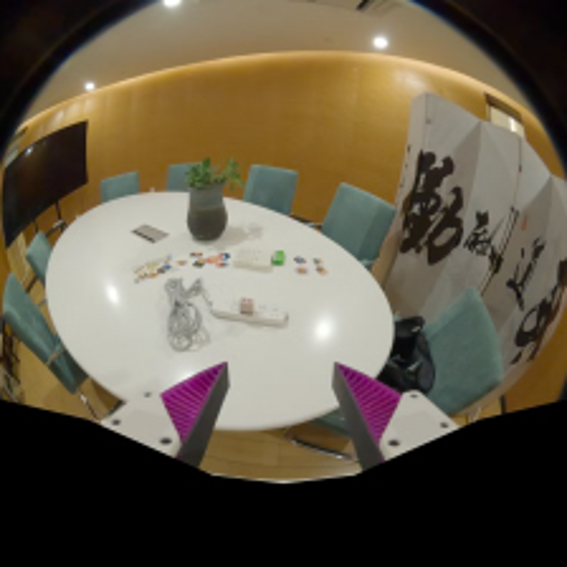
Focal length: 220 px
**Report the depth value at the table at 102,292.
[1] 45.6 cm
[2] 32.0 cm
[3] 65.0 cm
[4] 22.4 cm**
3

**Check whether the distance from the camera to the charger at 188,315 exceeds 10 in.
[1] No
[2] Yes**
2

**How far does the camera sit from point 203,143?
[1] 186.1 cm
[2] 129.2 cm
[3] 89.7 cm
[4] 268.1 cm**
4

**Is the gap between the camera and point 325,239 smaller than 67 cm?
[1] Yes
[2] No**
2

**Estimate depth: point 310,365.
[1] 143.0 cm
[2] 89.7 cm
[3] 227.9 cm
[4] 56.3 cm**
4

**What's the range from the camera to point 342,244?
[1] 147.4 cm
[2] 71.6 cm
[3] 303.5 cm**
1

